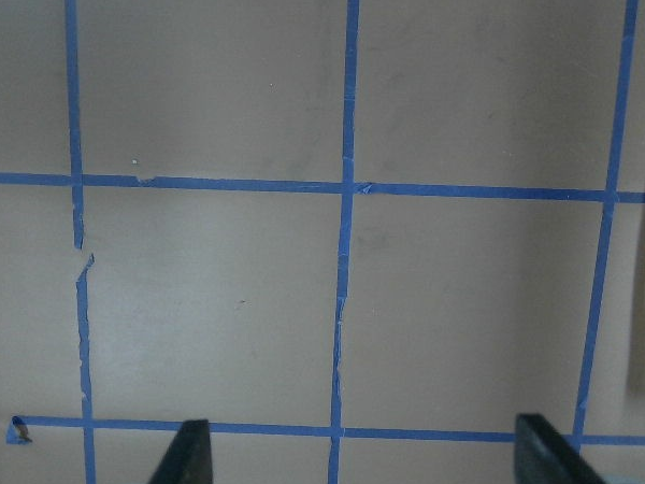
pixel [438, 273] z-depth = 46.4 cm
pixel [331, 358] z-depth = 48.0 cm
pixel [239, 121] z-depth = 44.3 cm
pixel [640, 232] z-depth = 45.5 cm
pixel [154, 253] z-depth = 46.5 cm
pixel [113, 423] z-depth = 49.5 cm
